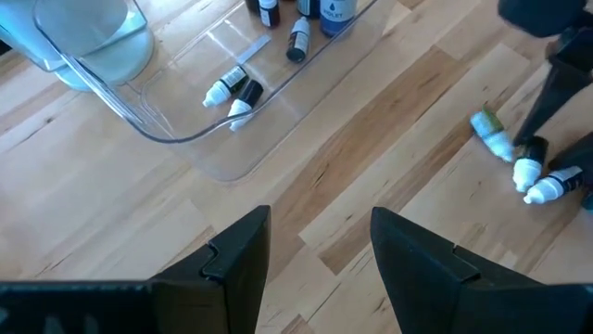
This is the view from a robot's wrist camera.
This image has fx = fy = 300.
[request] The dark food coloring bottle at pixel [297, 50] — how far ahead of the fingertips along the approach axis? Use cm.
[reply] 22.1 cm
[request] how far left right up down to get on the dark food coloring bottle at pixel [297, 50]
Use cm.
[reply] 1.2 cm to the left, 6.5 cm up
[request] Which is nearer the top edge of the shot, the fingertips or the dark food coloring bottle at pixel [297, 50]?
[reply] the dark food coloring bottle at pixel [297, 50]
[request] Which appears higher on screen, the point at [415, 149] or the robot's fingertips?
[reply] the point at [415, 149]
